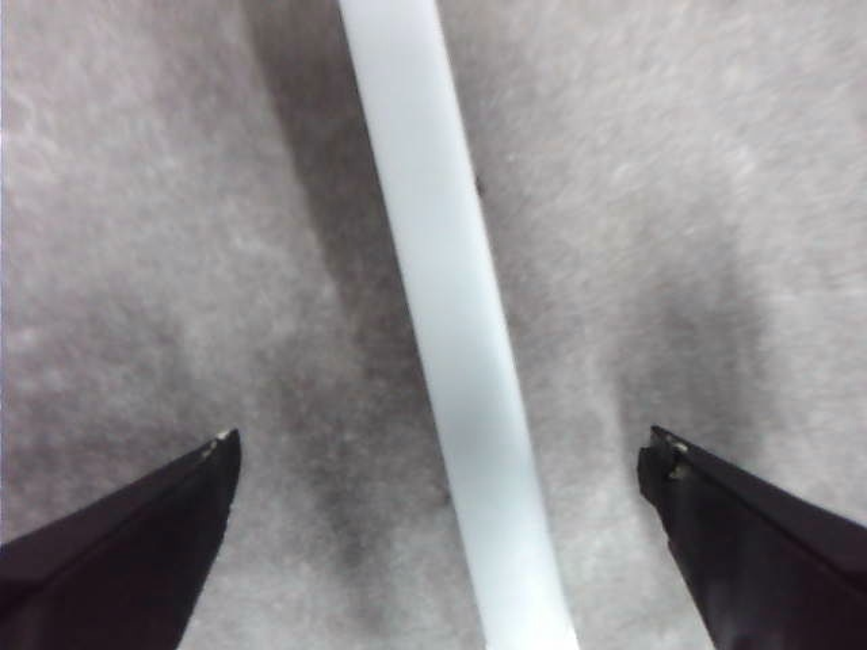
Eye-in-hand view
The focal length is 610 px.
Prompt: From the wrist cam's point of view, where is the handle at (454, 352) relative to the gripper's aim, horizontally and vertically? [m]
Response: 0.002 metres right, 0.022 metres up.

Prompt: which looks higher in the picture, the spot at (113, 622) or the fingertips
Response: The fingertips.

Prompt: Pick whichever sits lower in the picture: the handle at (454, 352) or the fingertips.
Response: The fingertips.

